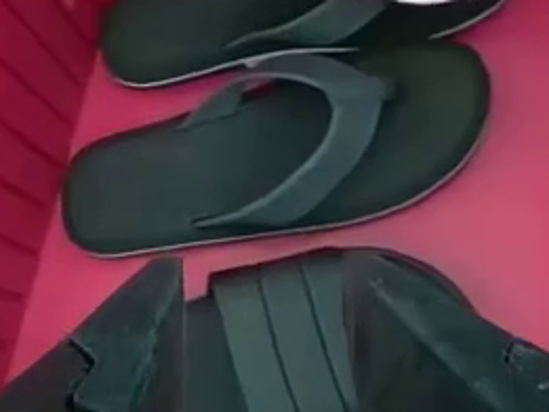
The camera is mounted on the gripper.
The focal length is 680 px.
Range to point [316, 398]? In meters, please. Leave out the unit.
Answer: 0.361
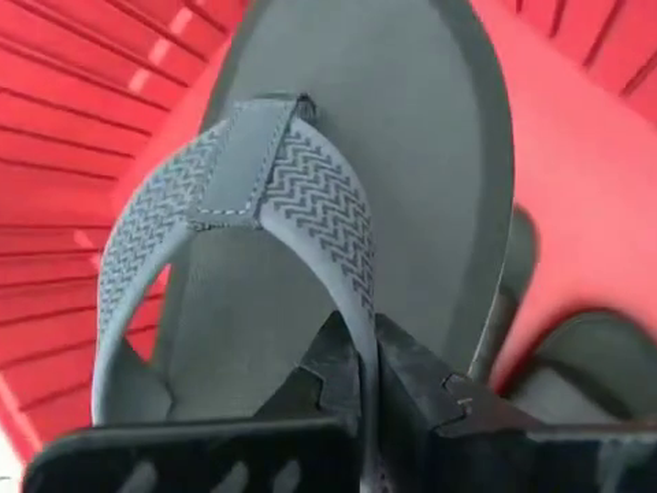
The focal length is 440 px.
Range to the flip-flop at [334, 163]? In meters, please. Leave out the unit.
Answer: 0.103
